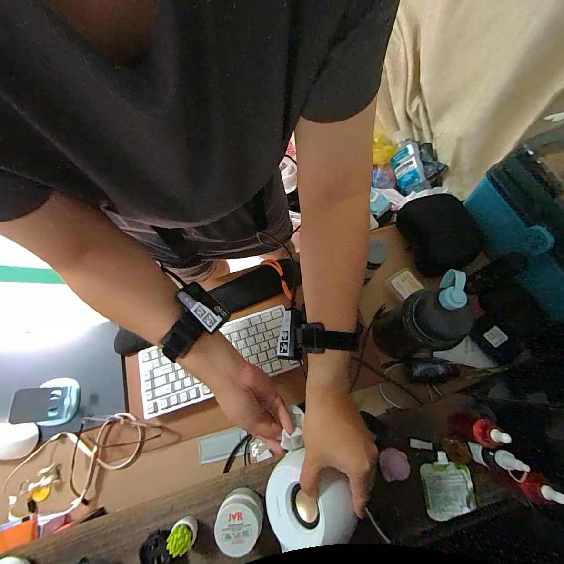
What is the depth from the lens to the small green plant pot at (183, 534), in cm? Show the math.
Opposite edges: (192, 516), (172, 557)
True size across the view ≈ 6.3 cm
Size in the image = sqrt((192 - 172)^2 + (557 - 516)^2) = 46 px
Focal length ≈ 280 px
Depth = focal length * true size / size in the image = 280 * 6.3 / 46 = 38.3 cm
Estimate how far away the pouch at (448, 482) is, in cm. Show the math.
Opposite edges: (439, 450), (452, 519)
True size across the view ≈ 10.3 cm
Size in the image = sqrt((452 - 439)^2 + (519 - 450)^2) = 70 px
Depth = focal length * true size / size in the image = 280 * 10.3 / 70 = 41.2 cm
